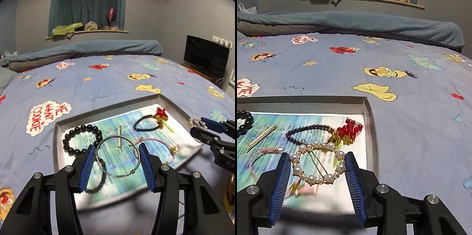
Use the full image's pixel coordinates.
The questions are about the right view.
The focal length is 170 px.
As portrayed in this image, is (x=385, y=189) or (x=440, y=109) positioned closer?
(x=385, y=189)

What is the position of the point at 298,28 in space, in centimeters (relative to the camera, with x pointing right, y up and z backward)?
(-33.9, 58.5, -95.8)

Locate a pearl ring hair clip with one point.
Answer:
(318, 163)

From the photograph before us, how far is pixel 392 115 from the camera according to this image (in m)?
0.30

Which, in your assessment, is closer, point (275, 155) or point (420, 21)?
point (275, 155)

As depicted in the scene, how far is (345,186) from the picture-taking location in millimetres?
181

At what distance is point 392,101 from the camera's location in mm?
341

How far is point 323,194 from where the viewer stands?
16.9cm

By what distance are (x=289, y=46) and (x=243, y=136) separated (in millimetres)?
607

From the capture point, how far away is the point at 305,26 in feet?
3.15

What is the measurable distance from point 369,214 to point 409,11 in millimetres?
2347

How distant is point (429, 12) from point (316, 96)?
2.27 m

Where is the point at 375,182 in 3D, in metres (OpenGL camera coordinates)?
(0.013, -0.036, -0.092)

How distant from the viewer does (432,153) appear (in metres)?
0.23

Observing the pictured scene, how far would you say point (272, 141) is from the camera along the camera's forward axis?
23.2 centimetres

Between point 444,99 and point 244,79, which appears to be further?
point 244,79

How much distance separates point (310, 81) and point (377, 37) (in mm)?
742

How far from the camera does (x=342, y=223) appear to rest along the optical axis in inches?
5.57
